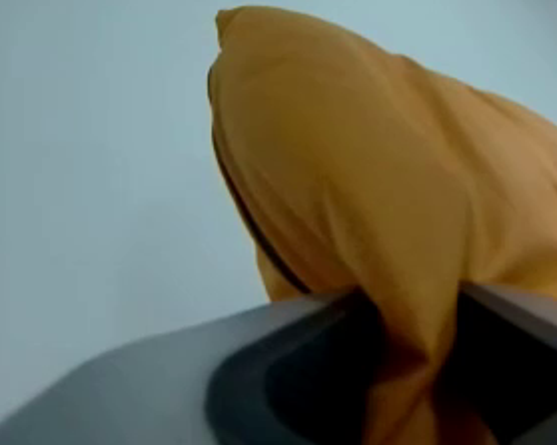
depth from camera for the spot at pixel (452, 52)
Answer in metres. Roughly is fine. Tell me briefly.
The distance between the lens and the spot at pixel (452, 52) is 0.92 metres.
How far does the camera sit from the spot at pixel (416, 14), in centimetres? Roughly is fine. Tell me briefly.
The camera is separated from the spot at pixel (416, 14) by 86 centimetres.
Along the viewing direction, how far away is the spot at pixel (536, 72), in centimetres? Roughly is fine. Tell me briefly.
The spot at pixel (536, 72) has a depth from the camera of 100 centimetres.
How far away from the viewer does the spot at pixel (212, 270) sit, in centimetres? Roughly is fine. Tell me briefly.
From the viewpoint of this photo, the spot at pixel (212, 270) is 97 centimetres away.
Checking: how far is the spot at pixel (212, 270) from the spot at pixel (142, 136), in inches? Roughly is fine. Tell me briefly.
Straight-line distance, the spot at pixel (212, 270) to the spot at pixel (142, 136): 17 inches.
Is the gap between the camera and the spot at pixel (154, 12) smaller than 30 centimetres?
No
